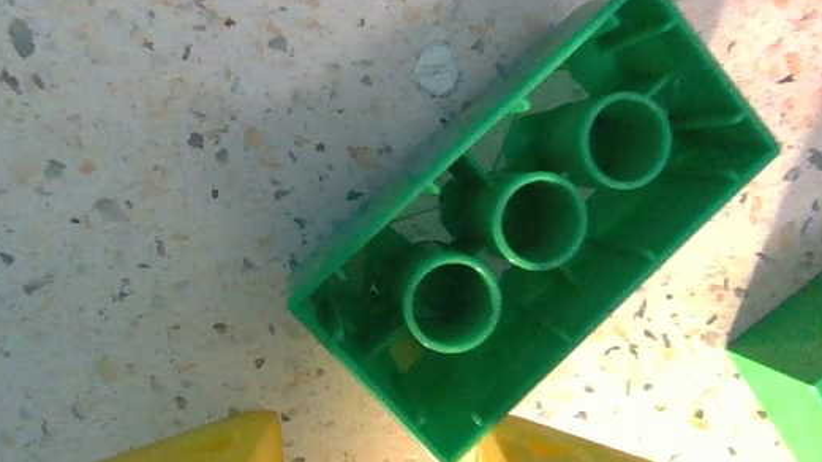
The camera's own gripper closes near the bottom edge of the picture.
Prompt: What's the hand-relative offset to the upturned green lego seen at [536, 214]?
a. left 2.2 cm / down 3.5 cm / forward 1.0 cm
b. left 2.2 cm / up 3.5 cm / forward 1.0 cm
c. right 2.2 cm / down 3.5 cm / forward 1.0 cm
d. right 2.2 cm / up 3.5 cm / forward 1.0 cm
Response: d

